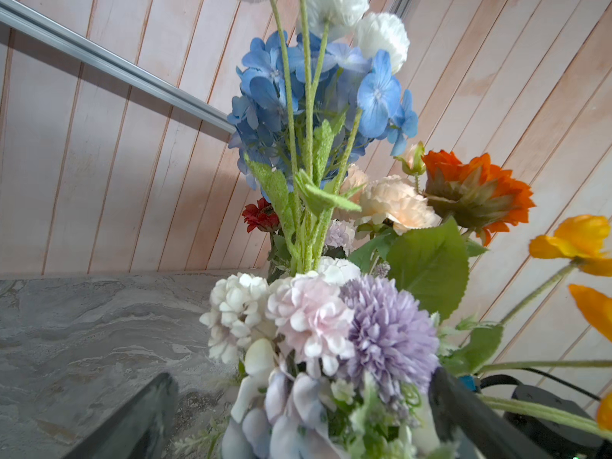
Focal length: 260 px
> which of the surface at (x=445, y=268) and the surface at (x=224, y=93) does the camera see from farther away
surface at (x=224, y=93)
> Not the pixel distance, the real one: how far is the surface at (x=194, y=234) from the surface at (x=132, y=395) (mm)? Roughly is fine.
389
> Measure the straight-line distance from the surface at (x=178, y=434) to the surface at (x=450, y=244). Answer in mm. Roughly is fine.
411
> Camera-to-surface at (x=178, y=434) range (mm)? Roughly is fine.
345
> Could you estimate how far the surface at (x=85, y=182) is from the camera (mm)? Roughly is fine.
470
